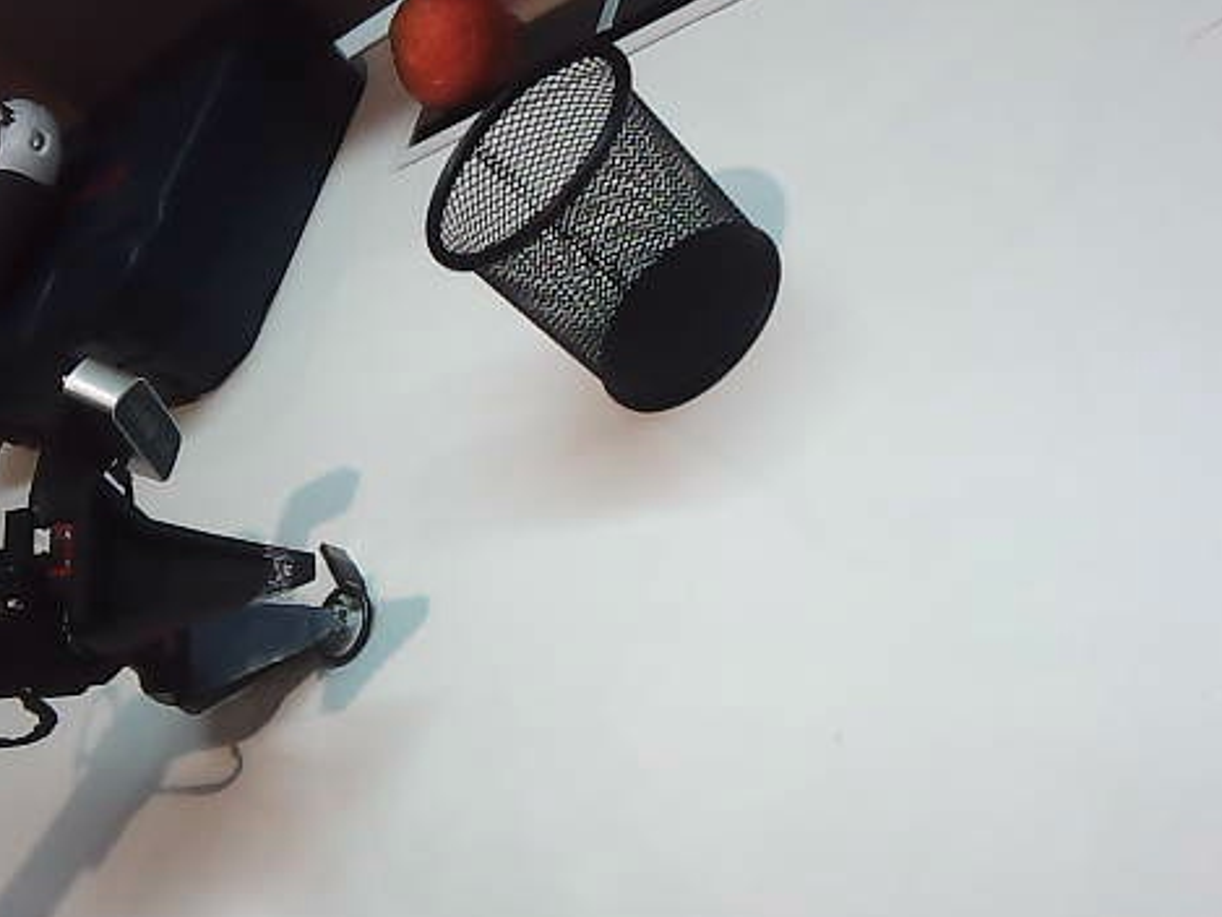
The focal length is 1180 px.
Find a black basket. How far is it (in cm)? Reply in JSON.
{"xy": [569, 201], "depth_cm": 37.2}
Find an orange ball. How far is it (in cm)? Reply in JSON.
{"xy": [452, 27], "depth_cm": 67.3}
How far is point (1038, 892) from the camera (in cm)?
27.3
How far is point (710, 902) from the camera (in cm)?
33.2
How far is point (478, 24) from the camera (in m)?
0.68
